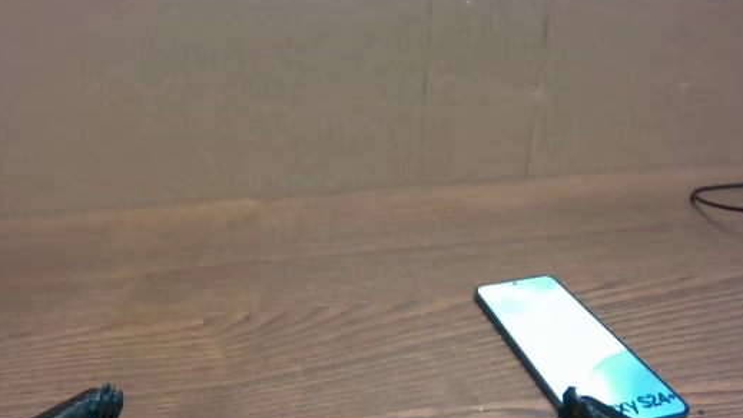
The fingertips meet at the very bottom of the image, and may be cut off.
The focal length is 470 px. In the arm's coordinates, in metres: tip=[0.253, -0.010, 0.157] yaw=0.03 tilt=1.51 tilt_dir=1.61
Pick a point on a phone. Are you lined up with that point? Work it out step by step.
Phone: pixel (571, 351)
Spot straight below the gripper: below the image
Offset right in the image ~ 0.162 m
Offset up in the image ~ 0.189 m
Image right, in the arm's axes = (cos(yaw), sin(yaw)) = (cos(0.03), sin(0.03)) = (1.000, 0.030)
Image up, in the arm's axes = (-sin(yaw), cos(yaw)) = (-0.030, 1.000)
Move = offset right * image right + offset up * image up = 0.162 * (1.000, 0.030) + 0.189 * (-0.030, 1.000) = (0.156, 0.194) m
New position = tip + move = (0.253, -0.010) + (0.156, 0.194) = (0.409, 0.184) m
Distance to move = sqrt(0.156**2 + 0.194**2) = 0.249 m
Lined up (within 0.02 m)? 0.249 >= 0.02, so no
